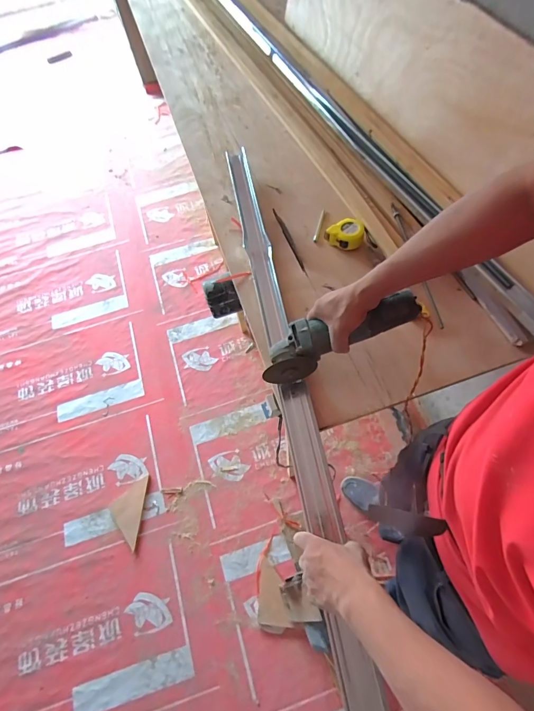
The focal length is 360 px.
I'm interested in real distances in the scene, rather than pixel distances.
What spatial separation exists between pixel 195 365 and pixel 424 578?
137.6 centimetres

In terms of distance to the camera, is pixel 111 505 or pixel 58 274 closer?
pixel 111 505

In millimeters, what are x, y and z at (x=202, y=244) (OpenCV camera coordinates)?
(-401, -688, 2248)

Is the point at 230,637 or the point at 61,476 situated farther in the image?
the point at 61,476

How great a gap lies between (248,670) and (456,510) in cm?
123.5

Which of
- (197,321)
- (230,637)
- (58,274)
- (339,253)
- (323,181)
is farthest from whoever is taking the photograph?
(58,274)

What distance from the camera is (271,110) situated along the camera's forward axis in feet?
3.875

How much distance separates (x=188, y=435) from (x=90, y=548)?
0.550 metres

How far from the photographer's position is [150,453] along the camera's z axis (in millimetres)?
1555

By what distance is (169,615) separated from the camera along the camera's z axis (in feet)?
4.225

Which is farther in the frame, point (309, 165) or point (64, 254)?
point (64, 254)

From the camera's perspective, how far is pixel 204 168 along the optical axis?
3.506 ft

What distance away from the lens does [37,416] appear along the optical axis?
1.682 m

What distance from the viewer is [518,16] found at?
2.116 feet

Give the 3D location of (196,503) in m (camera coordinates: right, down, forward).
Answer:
(-0.282, 0.591, 1.453)

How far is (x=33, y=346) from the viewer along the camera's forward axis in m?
1.891

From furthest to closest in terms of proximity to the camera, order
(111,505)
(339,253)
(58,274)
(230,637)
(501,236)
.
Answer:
(58,274)
(111,505)
(230,637)
(339,253)
(501,236)

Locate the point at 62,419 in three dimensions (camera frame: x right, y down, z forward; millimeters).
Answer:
(-936, 291, 1661)

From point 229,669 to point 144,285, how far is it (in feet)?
5.860

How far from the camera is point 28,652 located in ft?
4.112

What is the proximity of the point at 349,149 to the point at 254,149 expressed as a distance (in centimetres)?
30.1

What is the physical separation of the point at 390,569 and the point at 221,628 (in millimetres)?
631

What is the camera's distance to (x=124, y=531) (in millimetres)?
1401
